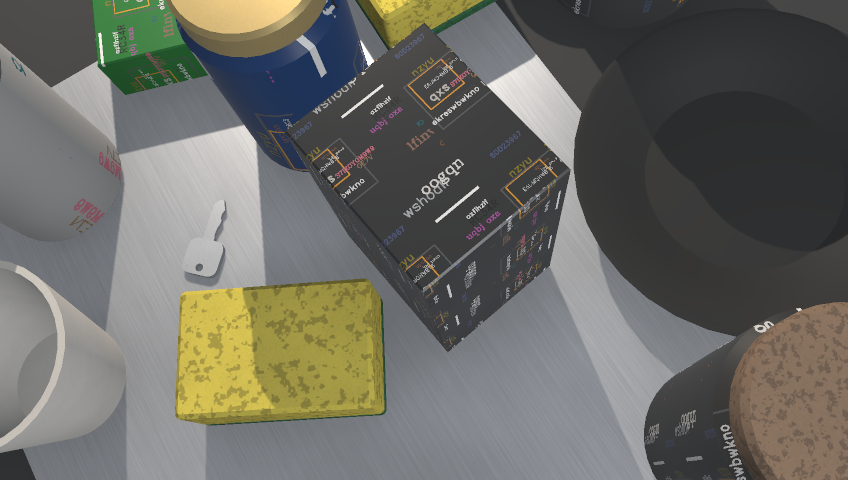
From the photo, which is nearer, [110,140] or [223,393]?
[223,393]

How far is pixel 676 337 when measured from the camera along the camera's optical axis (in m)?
0.359

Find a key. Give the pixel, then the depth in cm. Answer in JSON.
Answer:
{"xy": [207, 247], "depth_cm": 39.0}

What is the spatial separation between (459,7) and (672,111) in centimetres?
12.1

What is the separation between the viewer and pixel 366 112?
0.271 metres

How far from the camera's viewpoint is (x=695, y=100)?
1.273 ft

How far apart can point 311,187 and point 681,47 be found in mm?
197

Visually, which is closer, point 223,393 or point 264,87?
point 264,87

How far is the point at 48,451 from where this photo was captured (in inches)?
14.60

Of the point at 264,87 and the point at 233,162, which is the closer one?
the point at 264,87

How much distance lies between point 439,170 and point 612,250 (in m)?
0.123

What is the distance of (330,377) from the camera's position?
12.95 inches

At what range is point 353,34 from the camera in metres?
0.332

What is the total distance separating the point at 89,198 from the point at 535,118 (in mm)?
226

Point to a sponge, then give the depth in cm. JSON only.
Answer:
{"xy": [281, 353], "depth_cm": 33.4}

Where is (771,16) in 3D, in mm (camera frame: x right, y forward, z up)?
(169, 379, 109)

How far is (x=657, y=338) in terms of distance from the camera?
359mm

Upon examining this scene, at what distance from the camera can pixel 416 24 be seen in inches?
15.69

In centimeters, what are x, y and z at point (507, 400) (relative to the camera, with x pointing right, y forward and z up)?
(3.8, 35.8, -7.4)
